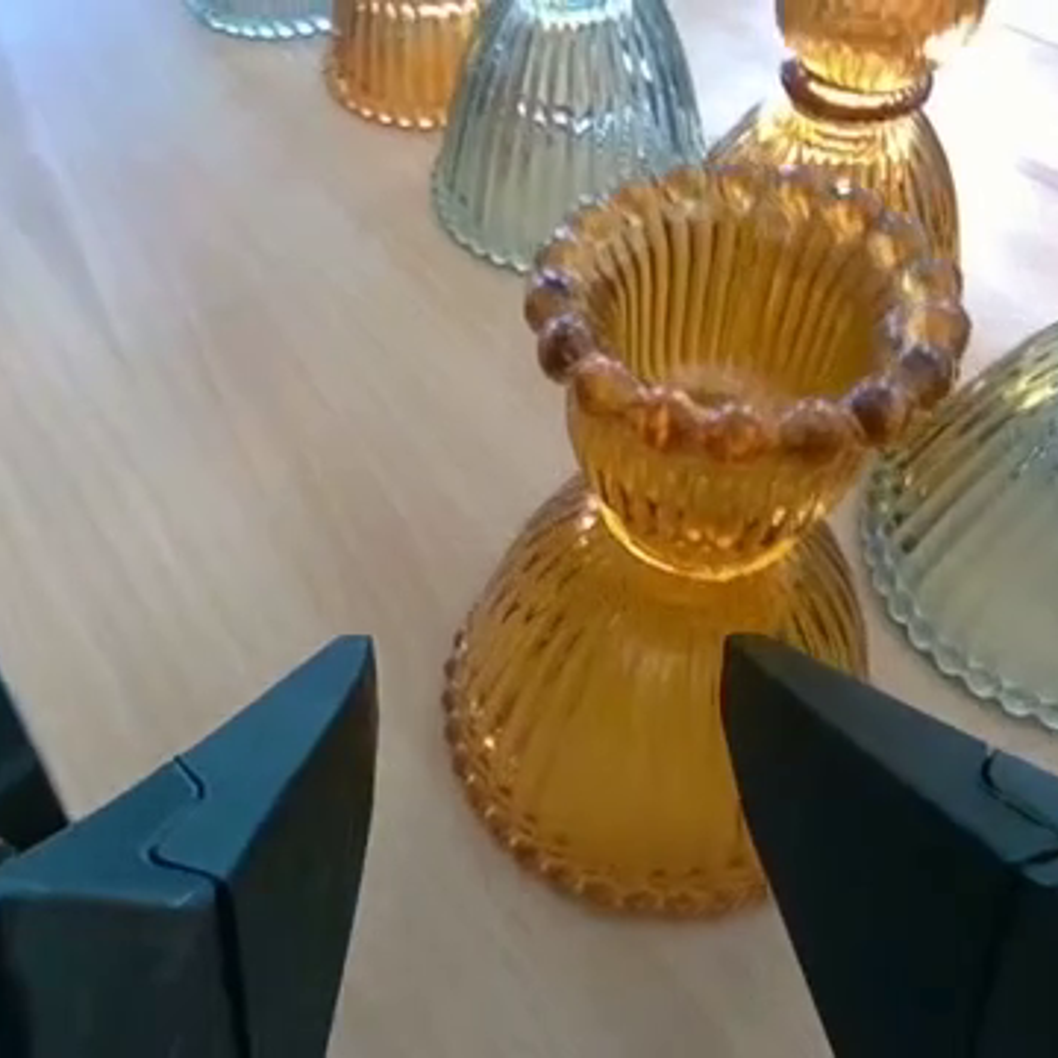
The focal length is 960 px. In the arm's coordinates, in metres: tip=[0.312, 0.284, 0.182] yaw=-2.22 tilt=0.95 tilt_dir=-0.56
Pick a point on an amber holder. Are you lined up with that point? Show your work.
Amber holder: pixel (706, 559)
Going straight down, the gripper lands at: (577, 746)
Error right in the picture: about 0.016 m
Error up in the picture: about 0.011 m
Picture right, in the arm's axes = (cos(yaw), sin(yaw)) = (cos(-2.22), sin(-2.22)) = (-0.605, -0.797)
Picture up, in the arm's axes = (-sin(yaw), cos(yaw)) = (0.797, -0.605)
Move = error right * picture right + error up * picture up = 0.016 * (-0.605, -0.797) + 0.011 * (0.797, -0.605) = (-0.001, -0.019) m
New position = tip + move = (0.312, 0.284) + (-0.001, -0.019) = (0.311, 0.265) m
Distance to move = sqrt((-0.001)^2 + (-0.019)^2) = 0.019 m
Lined up (within 0.02 m)? 0.019 < 0.02, so yes
